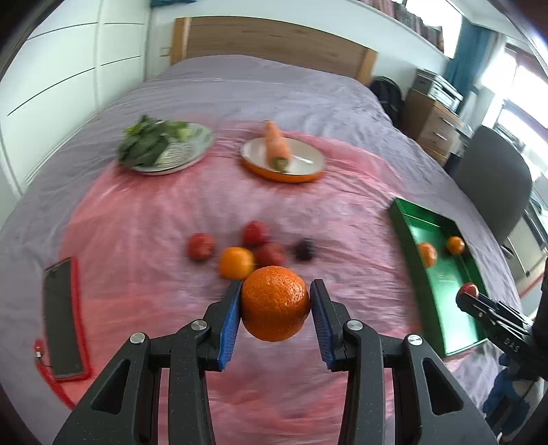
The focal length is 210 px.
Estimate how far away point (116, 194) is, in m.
0.260
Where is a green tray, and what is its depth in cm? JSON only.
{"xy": [427, 226], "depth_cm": 37.3}
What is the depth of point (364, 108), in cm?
97.5
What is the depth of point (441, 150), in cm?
134.9
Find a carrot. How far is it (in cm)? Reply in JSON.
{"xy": [278, 153], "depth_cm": 35.1}
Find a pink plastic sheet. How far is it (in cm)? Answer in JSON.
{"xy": [276, 393], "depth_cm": 15.0}
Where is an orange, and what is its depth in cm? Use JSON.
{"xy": [274, 303], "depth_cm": 9.5}
